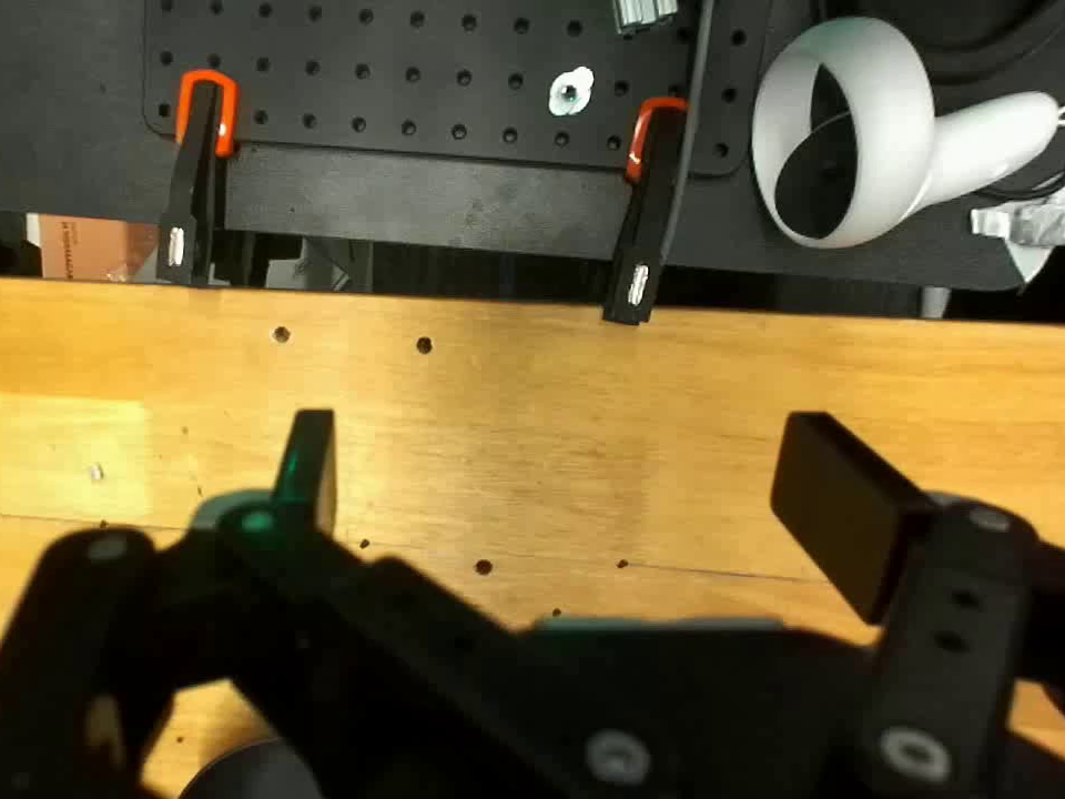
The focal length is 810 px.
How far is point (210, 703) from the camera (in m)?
0.545
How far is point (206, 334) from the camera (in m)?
0.488
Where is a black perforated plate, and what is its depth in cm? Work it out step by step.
Location: (397, 76)
Opposite edges: (145, 70), (686, 86)
Apparent size = sqrt((686 - 145)**2 + (86 - 70)**2) = 541 px
Actual size ~ 29.3 cm
Distance from the camera = focal length * actual size / apparent size = 810 * 29.3 / 541 = 43.9 cm
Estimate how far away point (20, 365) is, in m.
0.506
